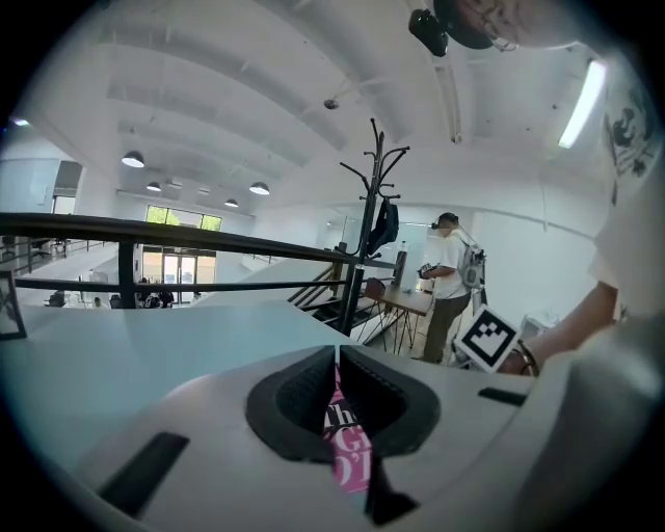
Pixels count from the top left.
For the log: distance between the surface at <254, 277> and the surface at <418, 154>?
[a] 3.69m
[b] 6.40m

a

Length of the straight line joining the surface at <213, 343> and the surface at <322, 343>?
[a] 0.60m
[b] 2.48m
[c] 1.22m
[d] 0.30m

d

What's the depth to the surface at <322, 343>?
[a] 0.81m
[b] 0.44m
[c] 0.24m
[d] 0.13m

b

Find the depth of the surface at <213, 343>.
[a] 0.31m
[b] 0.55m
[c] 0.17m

a

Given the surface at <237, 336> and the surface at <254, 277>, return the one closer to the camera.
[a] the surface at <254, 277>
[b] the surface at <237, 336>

b

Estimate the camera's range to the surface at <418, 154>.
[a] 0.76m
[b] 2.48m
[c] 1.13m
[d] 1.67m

b

